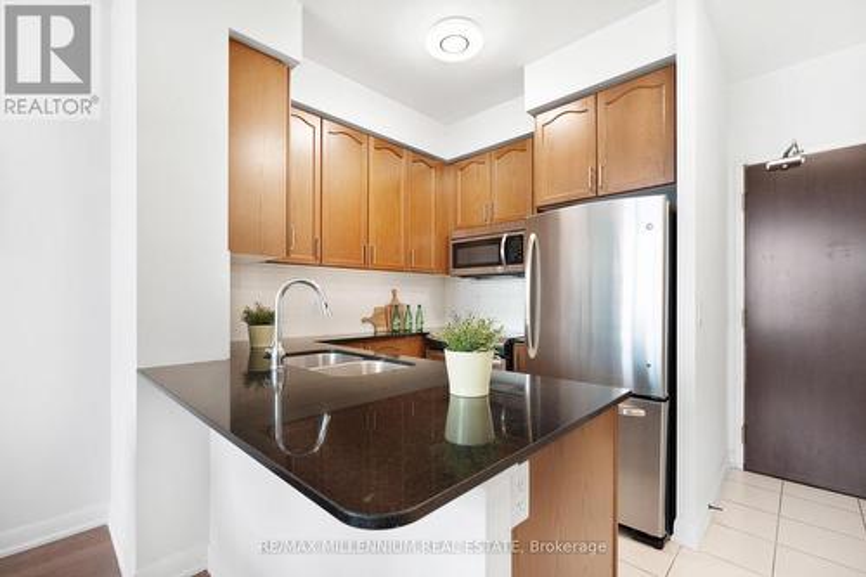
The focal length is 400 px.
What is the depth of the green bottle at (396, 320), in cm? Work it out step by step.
Endpoints: (396, 305), (396, 332)
Actual size: about 23.8 cm
Size in pixels = 332 - 305 = 27 px
Depth = focal length * actual size / size in pixels = 400 * 23.8 / 27 = 352.6 cm
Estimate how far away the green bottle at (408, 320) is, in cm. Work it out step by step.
Endpoints: (408, 304), (408, 333)
Actual size: about 25.2 cm
Size in pixels = 333 - 304 = 29 px
Depth = focal length * actual size / size in pixels = 400 * 25.2 / 29 = 347.6 cm
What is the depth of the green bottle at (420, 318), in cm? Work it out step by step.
Endpoints: (418, 304), (420, 332)
Actual size: about 25.1 cm
Size in pixels = sqrt((420 - 418)^2 + (332 - 304)^2) = 28 px
Depth = focal length * actual size / size in pixels = 400 * 25.1 / 28 = 358.6 cm
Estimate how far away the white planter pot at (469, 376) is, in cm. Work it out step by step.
Endpoints: (445, 363), (492, 363)
Actual size: about 12.6 cm
Size in pixels = 492 - 445 = 47 px
Depth = focal length * actual size / size in pixels = 400 * 12.6 / 47 = 107.2 cm
